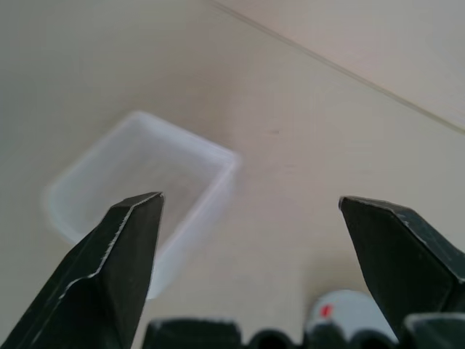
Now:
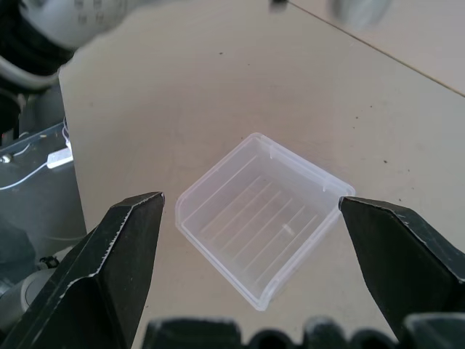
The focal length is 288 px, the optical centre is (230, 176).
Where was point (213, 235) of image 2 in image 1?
hidden
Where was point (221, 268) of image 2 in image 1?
hidden
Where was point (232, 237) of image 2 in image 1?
hidden
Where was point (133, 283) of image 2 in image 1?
on the gripper
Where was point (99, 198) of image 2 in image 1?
out of view
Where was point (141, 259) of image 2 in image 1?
on the gripper
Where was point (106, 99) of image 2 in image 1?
out of view
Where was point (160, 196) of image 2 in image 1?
on the gripper
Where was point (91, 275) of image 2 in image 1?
on the gripper
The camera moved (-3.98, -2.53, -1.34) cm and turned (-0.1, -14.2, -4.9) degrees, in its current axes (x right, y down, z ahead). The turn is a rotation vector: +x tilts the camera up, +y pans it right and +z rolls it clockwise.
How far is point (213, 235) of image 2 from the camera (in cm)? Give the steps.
Same point in image 1: hidden, so can't triangulate
Depth by eye ~ 25.3 cm
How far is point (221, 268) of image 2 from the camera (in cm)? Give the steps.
Same point in image 1: hidden, so can't triangulate
Depth by eye ~ 23.3 cm
